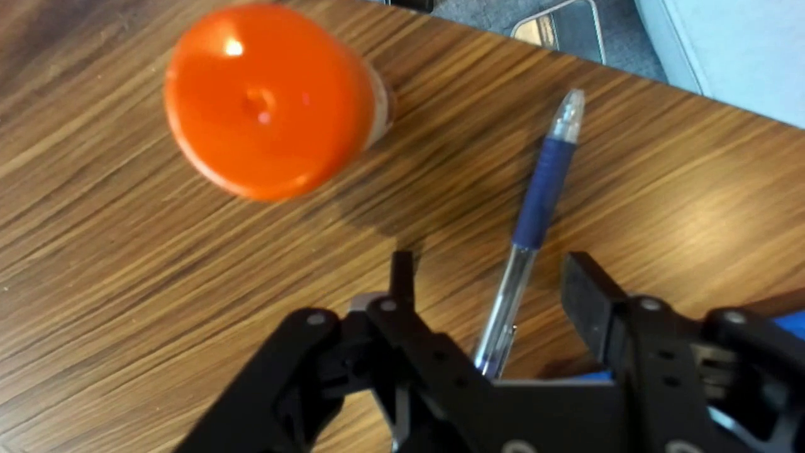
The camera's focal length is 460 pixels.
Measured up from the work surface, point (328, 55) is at 0.101 m.
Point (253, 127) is 0.104 m above the work surface.
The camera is 0.167 m above the work surface.
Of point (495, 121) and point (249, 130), point (249, 130) is higher.
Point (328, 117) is 0.102 m above the work surface.
